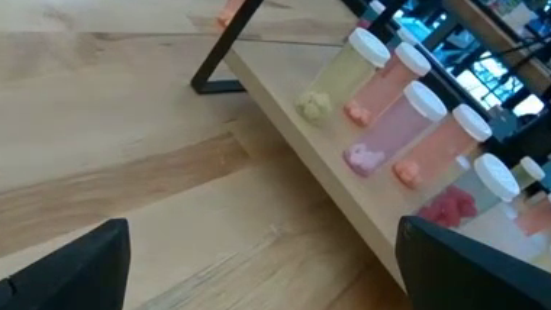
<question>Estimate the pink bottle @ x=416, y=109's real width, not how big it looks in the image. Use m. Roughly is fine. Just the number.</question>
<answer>0.02</answer>
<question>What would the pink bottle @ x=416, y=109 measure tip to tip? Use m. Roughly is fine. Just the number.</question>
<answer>0.06</answer>
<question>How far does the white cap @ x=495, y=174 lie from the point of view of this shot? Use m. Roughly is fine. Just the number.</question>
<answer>0.25</answer>
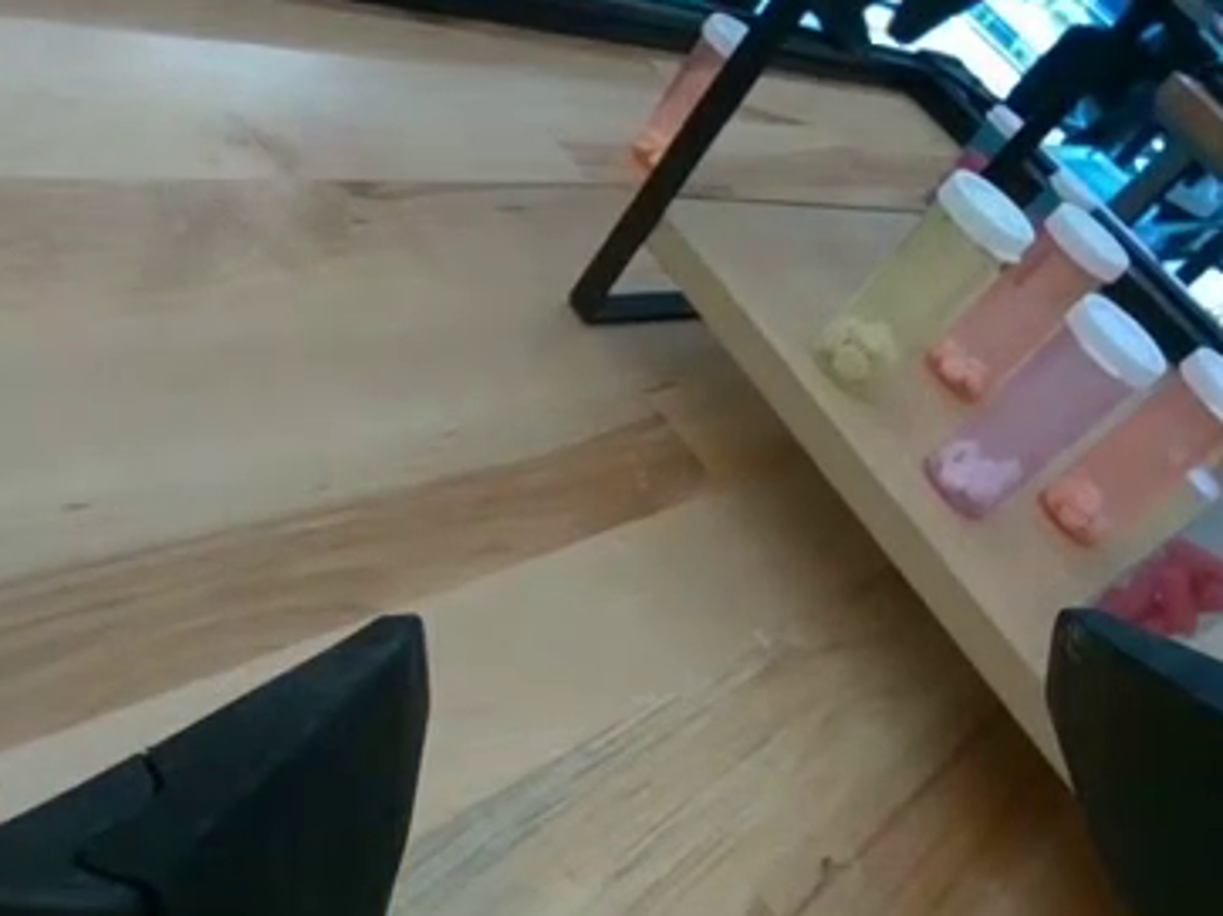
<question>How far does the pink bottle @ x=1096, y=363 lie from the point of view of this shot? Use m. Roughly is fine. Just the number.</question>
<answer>0.26</answer>
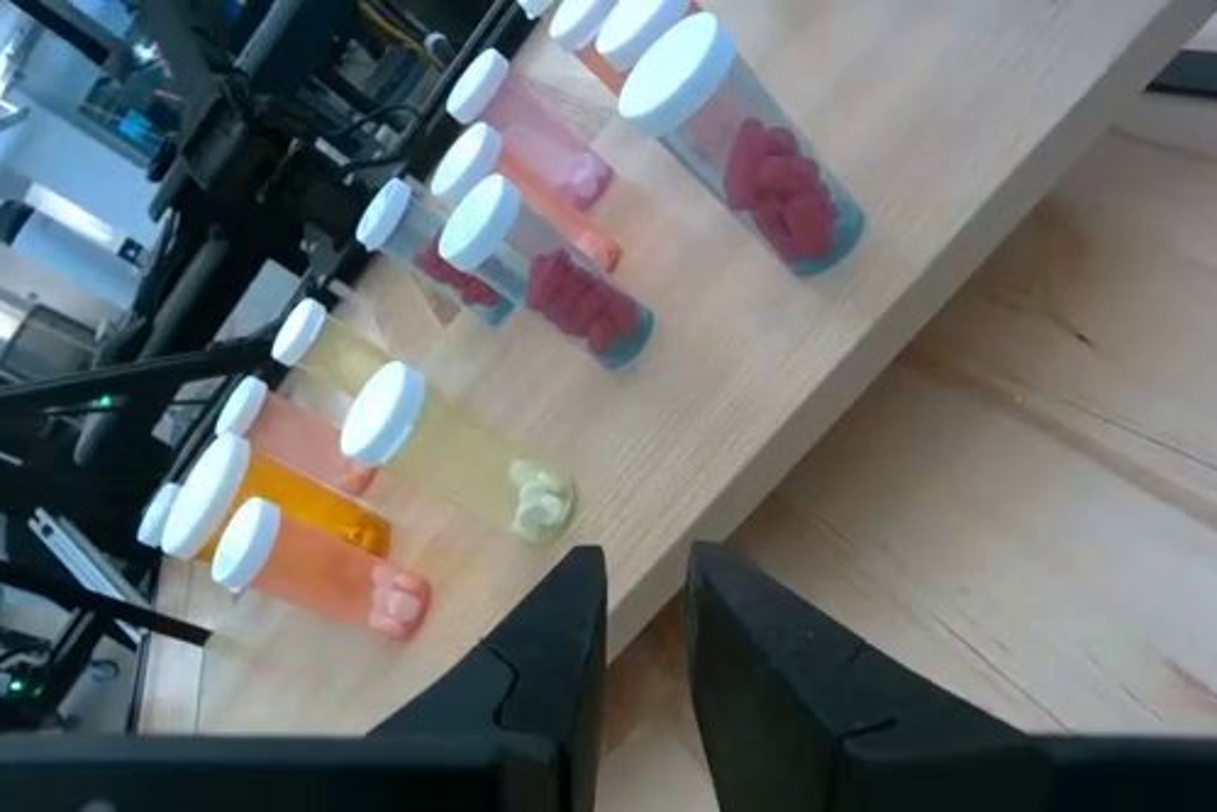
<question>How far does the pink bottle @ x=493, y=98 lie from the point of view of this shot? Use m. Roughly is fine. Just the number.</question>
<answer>0.27</answer>
